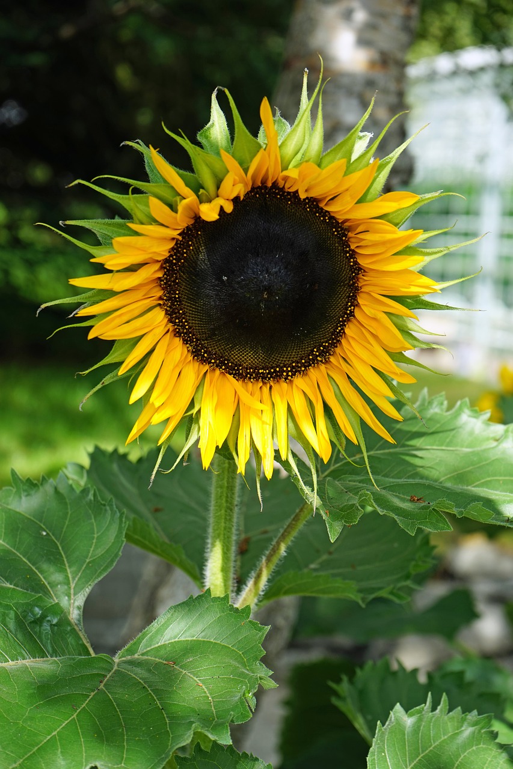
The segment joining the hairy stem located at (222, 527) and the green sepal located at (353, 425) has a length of 3.3 inches.
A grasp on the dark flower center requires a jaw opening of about 3.7 inches.
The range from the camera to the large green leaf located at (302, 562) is 27.7 inches.
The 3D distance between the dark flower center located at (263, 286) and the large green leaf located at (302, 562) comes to 7.7 inches.
